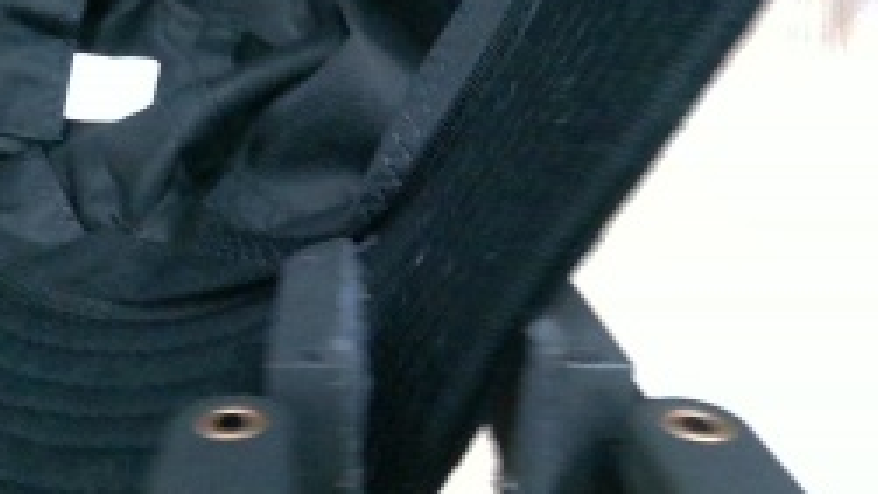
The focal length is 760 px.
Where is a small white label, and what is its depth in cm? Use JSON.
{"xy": [117, 82], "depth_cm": 24.1}
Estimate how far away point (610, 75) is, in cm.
8.3
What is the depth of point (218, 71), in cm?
23.8
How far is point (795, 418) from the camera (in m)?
0.174
